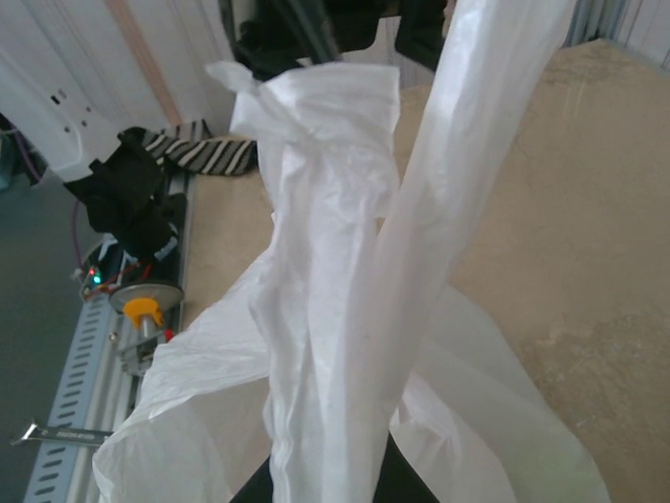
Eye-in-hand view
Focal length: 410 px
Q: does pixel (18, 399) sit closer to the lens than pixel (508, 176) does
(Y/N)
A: Y
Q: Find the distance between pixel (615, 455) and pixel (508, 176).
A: About 12.7 inches, straight-line.
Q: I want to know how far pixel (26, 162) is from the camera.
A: I'd say 28.2 inches.
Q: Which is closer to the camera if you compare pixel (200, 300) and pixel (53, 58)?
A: The closer one is pixel (200, 300).
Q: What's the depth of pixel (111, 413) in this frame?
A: 15.7 inches or so.
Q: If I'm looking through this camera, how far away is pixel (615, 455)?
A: It's about 11.8 inches away.
